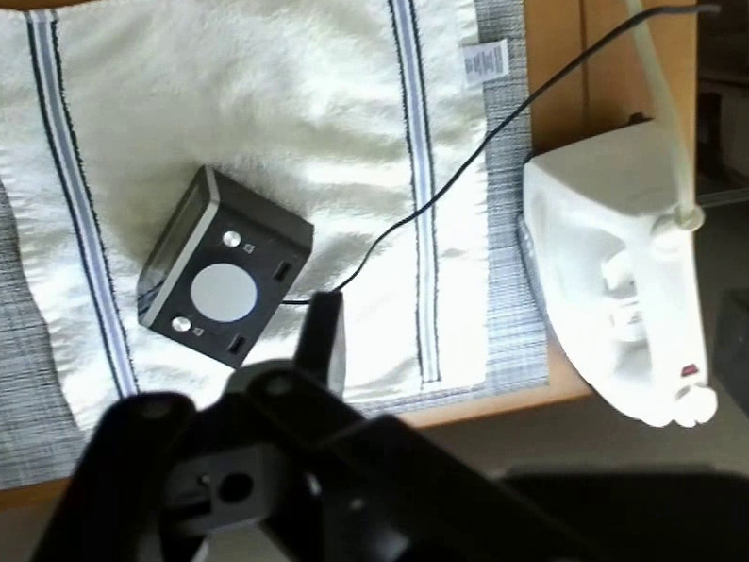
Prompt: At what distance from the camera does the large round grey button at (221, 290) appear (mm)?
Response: Close to 420 millimeters.

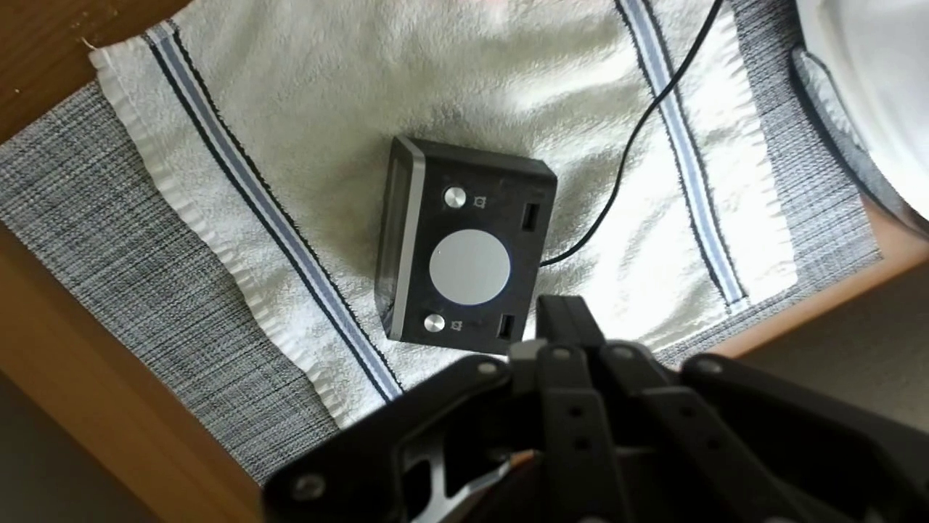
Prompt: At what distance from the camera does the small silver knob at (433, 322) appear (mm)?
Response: Close to 265 millimeters.

